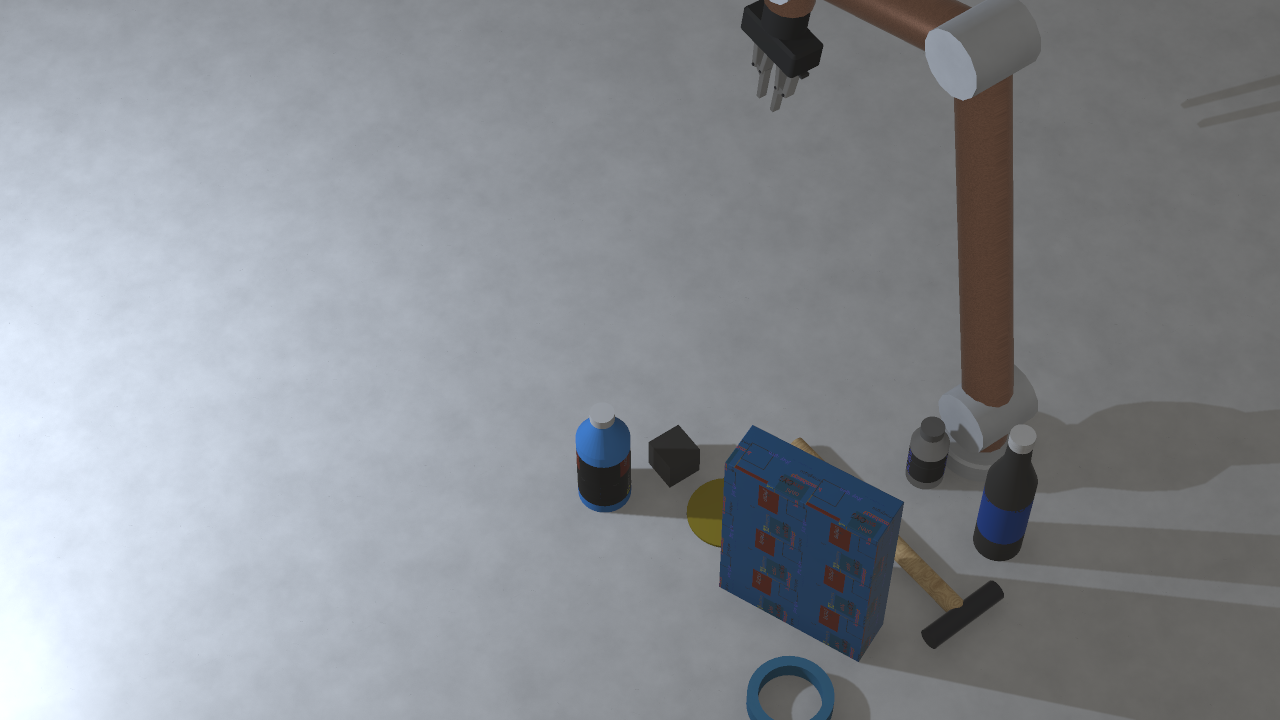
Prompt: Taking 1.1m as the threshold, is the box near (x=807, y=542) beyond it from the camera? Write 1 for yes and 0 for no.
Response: 1

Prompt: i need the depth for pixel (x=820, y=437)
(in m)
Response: Around 2.75m.

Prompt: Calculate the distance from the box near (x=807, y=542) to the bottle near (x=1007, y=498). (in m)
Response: About 0.27m apart.

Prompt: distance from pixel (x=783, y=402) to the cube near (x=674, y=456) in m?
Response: They're about 0.19m apart.

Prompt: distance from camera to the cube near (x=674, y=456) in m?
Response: The cube near (x=674, y=456) sits about 2.68m away.

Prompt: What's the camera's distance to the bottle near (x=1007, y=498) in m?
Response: Approximately 2.53m.

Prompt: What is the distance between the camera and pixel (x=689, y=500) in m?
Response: About 2.69m from the camera.

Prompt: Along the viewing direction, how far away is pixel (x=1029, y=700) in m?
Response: It's roughly 2.53m from the lens.

